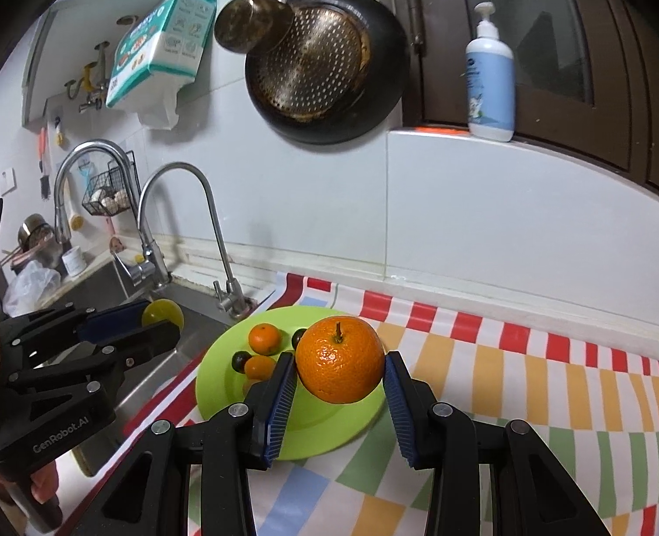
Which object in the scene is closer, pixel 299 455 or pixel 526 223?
pixel 299 455

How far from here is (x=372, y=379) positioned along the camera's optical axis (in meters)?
0.10

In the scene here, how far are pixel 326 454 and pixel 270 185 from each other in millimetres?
374

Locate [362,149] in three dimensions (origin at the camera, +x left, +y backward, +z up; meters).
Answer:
(-0.041, -0.319, 0.151)

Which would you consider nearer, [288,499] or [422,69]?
[288,499]

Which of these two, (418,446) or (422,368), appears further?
(422,368)

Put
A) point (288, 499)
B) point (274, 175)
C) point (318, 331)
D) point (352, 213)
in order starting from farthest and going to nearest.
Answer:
point (274, 175) > point (352, 213) > point (288, 499) > point (318, 331)

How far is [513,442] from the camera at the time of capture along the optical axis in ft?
0.16

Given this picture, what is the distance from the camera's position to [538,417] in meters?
0.19

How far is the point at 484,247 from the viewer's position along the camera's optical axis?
0.997ft

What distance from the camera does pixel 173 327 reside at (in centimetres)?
13.8

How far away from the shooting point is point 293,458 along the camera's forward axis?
18.8cm

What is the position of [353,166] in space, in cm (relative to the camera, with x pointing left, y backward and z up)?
(-3.1, -33.5, 13.4)

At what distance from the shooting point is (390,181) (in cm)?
32.4

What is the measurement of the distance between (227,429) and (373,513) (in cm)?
18.6

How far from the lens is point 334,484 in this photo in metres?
0.18

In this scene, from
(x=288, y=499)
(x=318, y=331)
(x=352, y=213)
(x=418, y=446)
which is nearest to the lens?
(x=418, y=446)

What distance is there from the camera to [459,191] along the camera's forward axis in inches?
11.35

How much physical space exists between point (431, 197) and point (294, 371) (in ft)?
0.91

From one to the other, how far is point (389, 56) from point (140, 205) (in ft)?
1.03

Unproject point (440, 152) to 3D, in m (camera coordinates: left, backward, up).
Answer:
(-0.128, -0.278, 0.138)

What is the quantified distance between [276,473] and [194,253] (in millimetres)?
515

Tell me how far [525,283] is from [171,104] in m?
0.62
